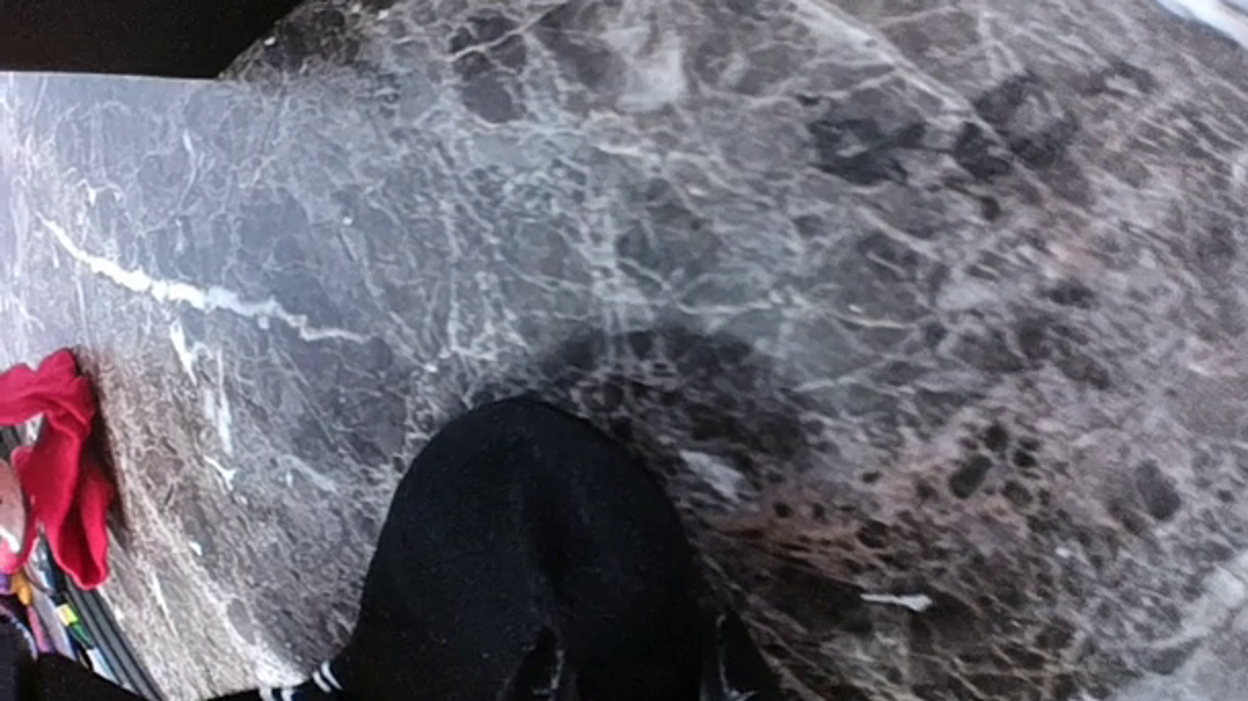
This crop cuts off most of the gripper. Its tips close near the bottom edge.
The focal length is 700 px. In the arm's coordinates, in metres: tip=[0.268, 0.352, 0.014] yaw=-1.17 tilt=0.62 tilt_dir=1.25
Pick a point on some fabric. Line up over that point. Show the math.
Fabric: at (62, 474)
Going straight down, the gripper lands at: (639, 691)
Error right in the picture ≈ -0.251 m
Error up in the picture ≈ -0.006 m (as if seen from straight overhead; perspective puts the point's pixel above the landing spot)
Picture right, in the arm's axes = (cos(yaw), sin(yaw)) = (cos(-1.17), sin(-1.17)) = (0.390, -0.921)
Picture up, in the arm's axes = (-sin(yaw), cos(yaw)) = (0.921, 0.390)
Move = error right × picture right + error up × picture up = -0.251 × (0.390, -0.921) + (-0.006) × (0.921, 0.390) = (-0.103, 0.229) m
New position = tip + move = (0.268, 0.352) + (-0.103, 0.229) = (0.165, 0.581) m
Distance to move = √((-0.103)² + 0.229²) = 0.251 m
Lined up before moving (within 0.02 m)? 0.251 ≥ 0.02, so no
